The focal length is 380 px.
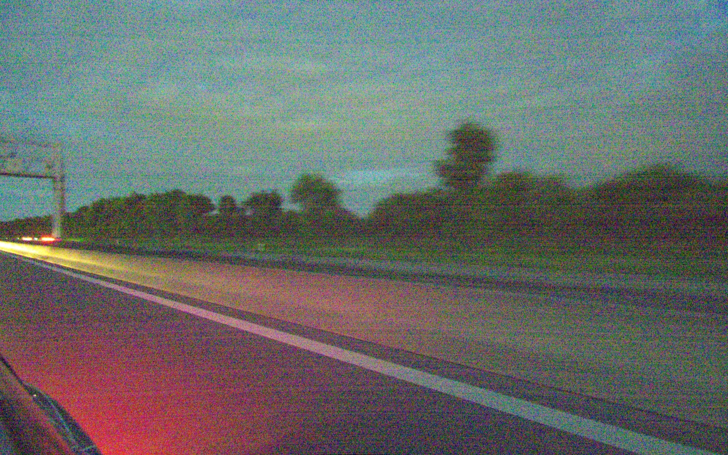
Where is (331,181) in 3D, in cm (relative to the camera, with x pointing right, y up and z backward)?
(-304, 501, -4294)

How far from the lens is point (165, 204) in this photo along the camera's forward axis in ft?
237

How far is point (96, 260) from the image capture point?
14577 millimetres

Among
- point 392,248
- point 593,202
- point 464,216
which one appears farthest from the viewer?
point 392,248

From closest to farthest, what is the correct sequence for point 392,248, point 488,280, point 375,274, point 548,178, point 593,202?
point 488,280, point 375,274, point 593,202, point 548,178, point 392,248

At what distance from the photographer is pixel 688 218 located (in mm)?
20941

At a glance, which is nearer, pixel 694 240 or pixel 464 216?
pixel 694 240

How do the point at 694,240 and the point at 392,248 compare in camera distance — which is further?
the point at 392,248

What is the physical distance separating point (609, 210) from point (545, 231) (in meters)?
3.99

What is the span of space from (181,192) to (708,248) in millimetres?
72852

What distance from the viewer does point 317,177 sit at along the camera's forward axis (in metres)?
41.7

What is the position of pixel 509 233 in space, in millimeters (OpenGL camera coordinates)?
(11103, -519, -27725)

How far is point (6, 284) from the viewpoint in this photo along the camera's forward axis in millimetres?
11355

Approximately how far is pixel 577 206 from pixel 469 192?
745 cm

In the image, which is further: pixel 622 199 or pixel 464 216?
pixel 464 216

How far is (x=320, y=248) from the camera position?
39.6m

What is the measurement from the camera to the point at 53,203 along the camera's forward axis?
26.7 meters

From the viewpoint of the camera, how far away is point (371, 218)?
37.9 meters

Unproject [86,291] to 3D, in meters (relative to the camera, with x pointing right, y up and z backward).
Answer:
(-6.92, -1.62, -9.62)

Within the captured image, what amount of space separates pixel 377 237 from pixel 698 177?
77.0 ft

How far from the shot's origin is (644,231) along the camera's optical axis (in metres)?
22.3

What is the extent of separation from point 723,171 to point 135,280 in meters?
29.2

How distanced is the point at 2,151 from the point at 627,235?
132 feet
